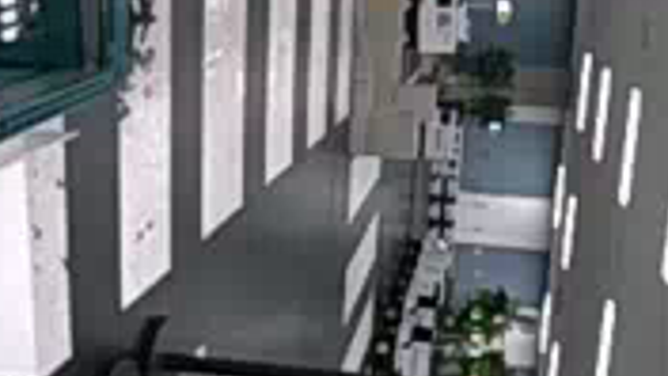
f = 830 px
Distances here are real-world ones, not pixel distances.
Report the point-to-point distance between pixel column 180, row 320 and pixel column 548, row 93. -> The actual distance between pixel column 180, row 320 and pixel column 548, row 93 is close to 31.4 feet.
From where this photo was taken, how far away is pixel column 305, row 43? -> The camera sees pixel column 305, row 43 at a depth of 16.0 feet.
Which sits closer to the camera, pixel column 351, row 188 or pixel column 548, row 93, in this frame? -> Weighing pixel column 351, row 188 against pixel column 548, row 93 for camera distance, the nearer is pixel column 351, row 188.
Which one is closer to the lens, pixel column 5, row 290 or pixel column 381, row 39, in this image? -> Depth-wise, of pixel column 5, row 290 and pixel column 381, row 39, the nearer is pixel column 5, row 290.
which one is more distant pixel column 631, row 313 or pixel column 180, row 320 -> Out of pixel column 631, row 313 and pixel column 180, row 320, the one further from the camera is pixel column 631, row 313.
